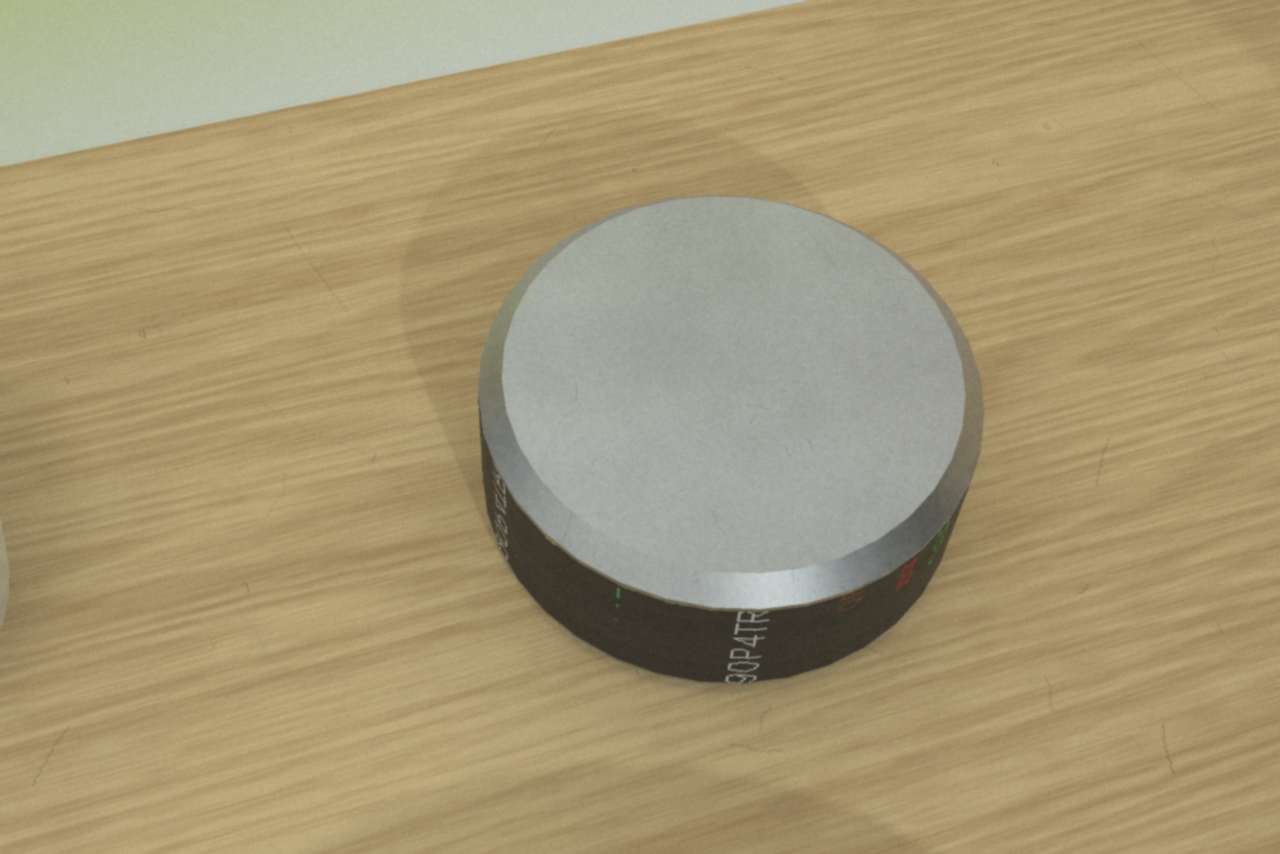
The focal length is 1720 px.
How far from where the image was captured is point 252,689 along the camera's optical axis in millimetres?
288

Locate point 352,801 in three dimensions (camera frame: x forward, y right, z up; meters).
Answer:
(0.278, -0.046, -0.060)

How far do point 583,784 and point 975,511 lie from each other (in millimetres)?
89

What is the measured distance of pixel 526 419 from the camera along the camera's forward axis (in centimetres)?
27.9

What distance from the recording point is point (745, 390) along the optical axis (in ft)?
0.932

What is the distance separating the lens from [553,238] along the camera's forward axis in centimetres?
34.6

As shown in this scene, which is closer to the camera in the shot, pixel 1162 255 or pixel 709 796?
pixel 709 796

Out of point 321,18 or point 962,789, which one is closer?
point 962,789

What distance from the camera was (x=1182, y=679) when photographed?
0.297 meters

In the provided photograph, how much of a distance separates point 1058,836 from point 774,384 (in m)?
0.087

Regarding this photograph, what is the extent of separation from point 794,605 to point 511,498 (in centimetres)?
4.8

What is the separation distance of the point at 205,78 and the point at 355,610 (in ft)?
0.447

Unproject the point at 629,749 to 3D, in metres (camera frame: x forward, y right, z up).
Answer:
(0.285, -0.002, -0.053)

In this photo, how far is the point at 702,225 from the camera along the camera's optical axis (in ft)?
0.996

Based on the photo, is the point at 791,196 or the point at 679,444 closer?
the point at 679,444

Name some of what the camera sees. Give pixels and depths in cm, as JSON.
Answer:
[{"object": "can", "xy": [726, 437], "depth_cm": 27.9}]

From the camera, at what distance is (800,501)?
0.272 meters

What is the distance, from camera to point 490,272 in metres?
0.341
